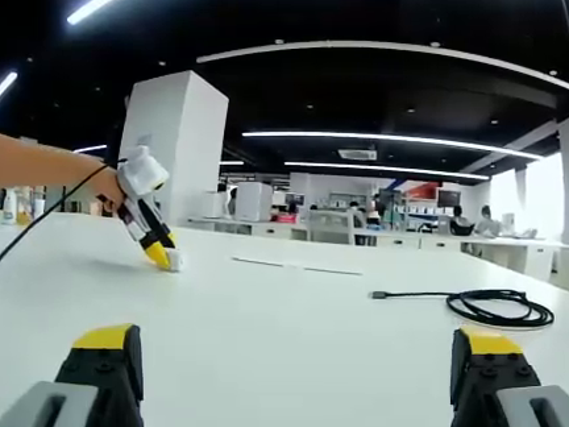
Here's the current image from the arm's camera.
Depth to point x=138, y=301, please. Round it. Answer: In this image, the depth of point x=138, y=301 is roughly 29 cm.
Length of the straight line joining point x=138, y=301 and point x=264, y=285? Round it. Answer: Point x=264, y=285 lies at a distance from point x=138, y=301 of about 20 cm.
Where along the depth axis is point x=123, y=183, counting from the camera? Round it. Answer: From the viewpoint of this photo, point x=123, y=183 is 40 cm away.
